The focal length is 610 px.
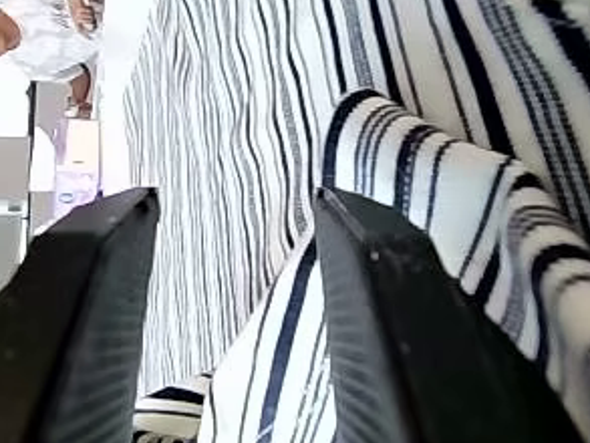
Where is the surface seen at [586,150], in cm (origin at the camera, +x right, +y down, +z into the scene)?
(4.5, -1.1, 9.8)

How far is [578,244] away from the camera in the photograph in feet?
0.30

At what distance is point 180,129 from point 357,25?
0.609ft

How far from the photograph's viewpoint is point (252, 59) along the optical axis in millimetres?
233

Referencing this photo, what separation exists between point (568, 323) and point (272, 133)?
0.488 feet

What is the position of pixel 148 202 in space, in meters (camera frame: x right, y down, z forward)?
(-0.024, -0.003, 0.097)

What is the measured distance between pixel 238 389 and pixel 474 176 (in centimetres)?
9.3

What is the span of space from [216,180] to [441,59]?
0.17m

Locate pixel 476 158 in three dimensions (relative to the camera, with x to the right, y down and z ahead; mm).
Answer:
(30, -11, 103)

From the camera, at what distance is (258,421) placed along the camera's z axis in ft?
0.53

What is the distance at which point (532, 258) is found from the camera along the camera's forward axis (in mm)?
93

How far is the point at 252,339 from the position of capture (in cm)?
16.1

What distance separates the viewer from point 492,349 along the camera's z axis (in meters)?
0.07

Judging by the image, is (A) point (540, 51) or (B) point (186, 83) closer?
(A) point (540, 51)

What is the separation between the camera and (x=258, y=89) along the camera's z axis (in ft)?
0.76

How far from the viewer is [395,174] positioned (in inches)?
4.45

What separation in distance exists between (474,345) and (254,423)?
0.11 metres

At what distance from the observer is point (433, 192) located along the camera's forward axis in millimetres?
107
